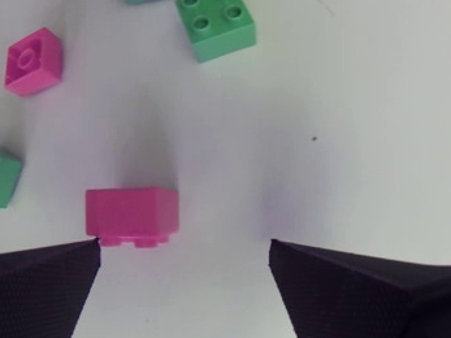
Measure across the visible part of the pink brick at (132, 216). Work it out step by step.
Actual size ≈ 2.0 cm
Endpoints: (132, 189), (132, 242)
Size in pixels = 242 - 189 = 53 px
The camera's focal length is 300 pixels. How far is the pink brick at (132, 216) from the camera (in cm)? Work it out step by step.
Depth = focal length · actual size / size in pixels = 300 · 2.0 / 53 = 11.3 cm
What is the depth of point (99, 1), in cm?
16.6
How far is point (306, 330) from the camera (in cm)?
7.9
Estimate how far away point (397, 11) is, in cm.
12.1
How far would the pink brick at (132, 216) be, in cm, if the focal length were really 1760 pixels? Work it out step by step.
Depth = focal length · actual size / size in pixels = 1760 · 2.0 / 53 = 66.4 cm
